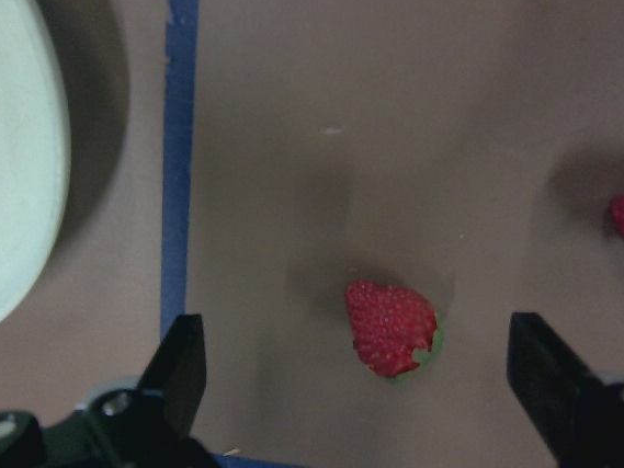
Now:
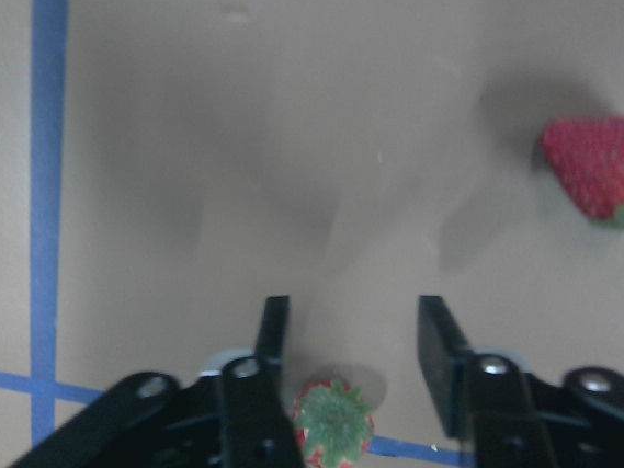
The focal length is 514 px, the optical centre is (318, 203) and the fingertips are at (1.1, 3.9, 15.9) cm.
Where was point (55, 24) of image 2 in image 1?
[182, 147]
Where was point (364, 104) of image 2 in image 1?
[445, 192]
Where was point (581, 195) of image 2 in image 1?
out of view
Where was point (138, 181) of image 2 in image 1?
[250, 273]
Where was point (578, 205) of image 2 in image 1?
out of view
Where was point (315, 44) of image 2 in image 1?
[399, 145]
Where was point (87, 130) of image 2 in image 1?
[208, 234]
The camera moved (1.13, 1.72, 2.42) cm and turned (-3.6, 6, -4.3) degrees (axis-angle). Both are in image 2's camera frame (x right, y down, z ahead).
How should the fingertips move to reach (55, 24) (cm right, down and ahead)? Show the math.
Same point in image 1: (182, 147)
Lens distortion: small
With the camera's turn undone = (182, 147) rotated by (3.6, -6, 4.3) degrees = (127, 99)
Disparity in y = 99 - 24 = 75 px
Pixels from centre = 99 - 203 = -104 px
Depth = (focal length * move down - pixels from centre * move ahead) / disparity = (514 * 1.72 - (-104) * 2.42) / 75 = (884.08 - (-251.68)) / 75 = 1135.76 / 75 = 15.1 cm
Right of the camera = (x - centre x) * depth / focal length = (55 - 318) * 15.1 / 514 = -7.7 cm
Down from the camera = (y - centre y) * depth / focal length = (24 - 203) * 15.1 / 514 = -5.3 cm
Offset = (right, down, depth) - fingertips = (-7.7, -5.3, 15.1) - (1.1, 3.9, 15.9) = (-8.8, -9.2, -0.8) cm
Would the fingertips close on that exact spot? no
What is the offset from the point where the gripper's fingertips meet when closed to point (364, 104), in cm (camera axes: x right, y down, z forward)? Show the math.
Same point in image 1: (445, 192)
Lens distortion: small
With the camera's turn undone = (445, 192) rotated by (3.6, -6, 4.3) degrees = (391, 168)
Disparity in y = 168 - 104 = 64 px
Pixels from centre = 168 - 203 = -35 px
Depth = (focal length * move down - pixels from centre * move ahead) / disparity = (514 * 1.72 - (-35) * 2.42) / 64 = (884.08 - (-84.7)) / 64 = 968.78 / 64 = 15.1 cm
Right of the camera = (x - centre x) * depth / focal length = (364 - 318) * 15.1 / 514 = 1.4 cm
Down from the camera = (y - centre y) * depth / focal length = (104 - 203) * 15.1 / 514 = -2.9 cm
Offset = (right, down, depth) - fingertips = (1.4, -2.9, 15.1) - (1.1, 3.9, 15.9) = (0.3, -6.8, -0.8) cm
Would the fingertips close on that exact spot? no
